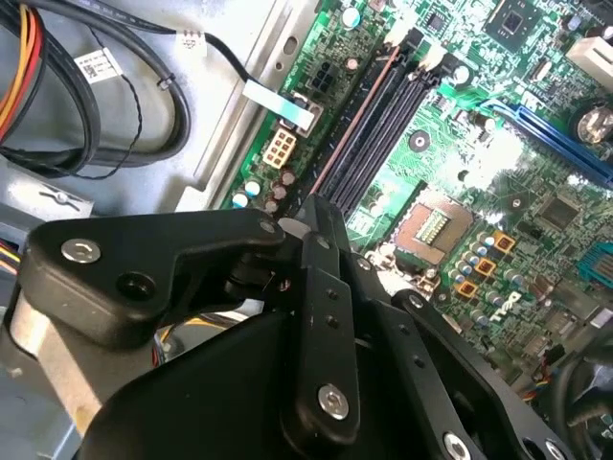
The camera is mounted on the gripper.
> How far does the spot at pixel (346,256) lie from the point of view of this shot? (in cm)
12.3
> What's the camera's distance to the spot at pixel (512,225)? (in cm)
23.5
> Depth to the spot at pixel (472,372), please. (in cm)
9.3
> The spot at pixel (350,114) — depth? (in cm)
18.3
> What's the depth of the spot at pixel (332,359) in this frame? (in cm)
7.1
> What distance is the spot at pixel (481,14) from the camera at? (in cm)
18.7
